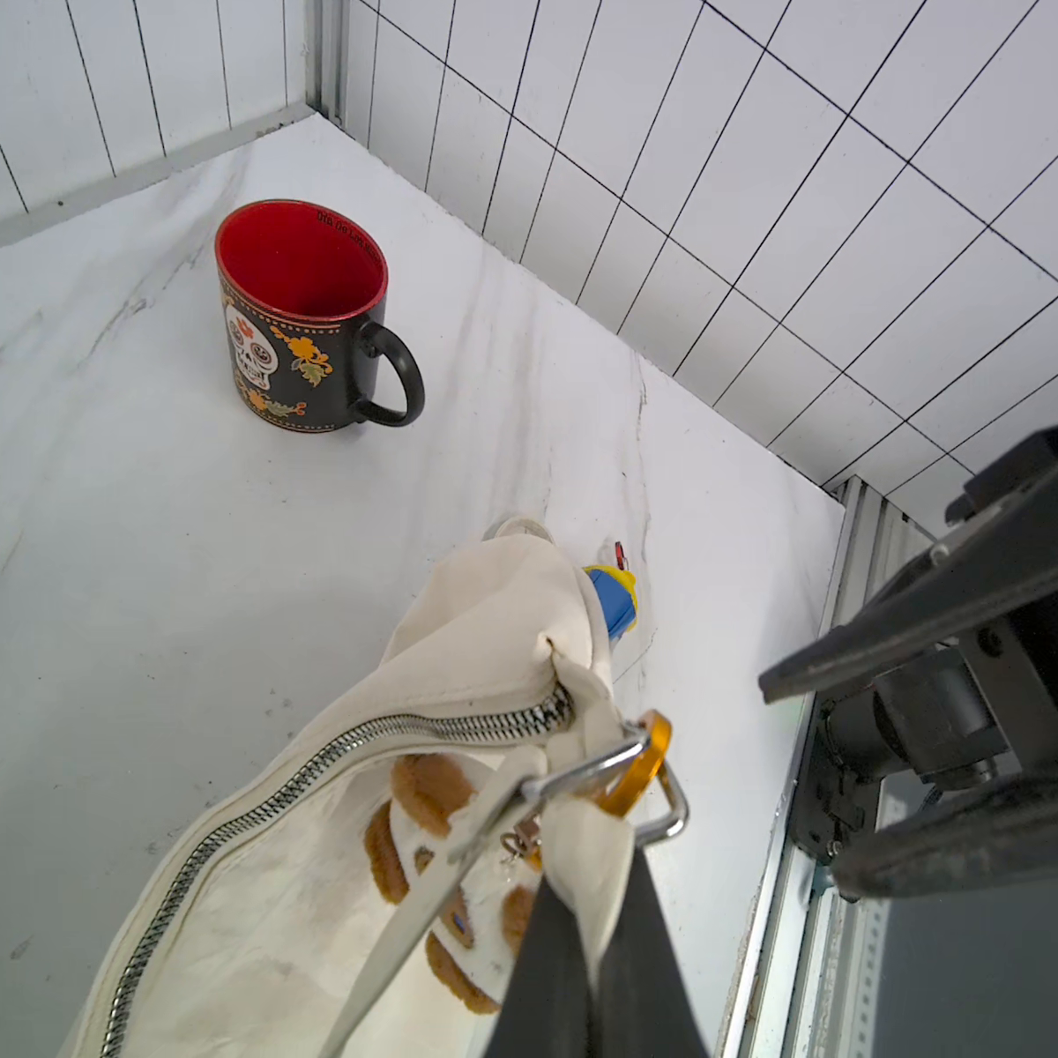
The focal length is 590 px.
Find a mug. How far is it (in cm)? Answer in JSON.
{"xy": [304, 273], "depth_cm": 42.1}
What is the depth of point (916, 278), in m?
0.523
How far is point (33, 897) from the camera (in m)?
0.283
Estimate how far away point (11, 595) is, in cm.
33.2
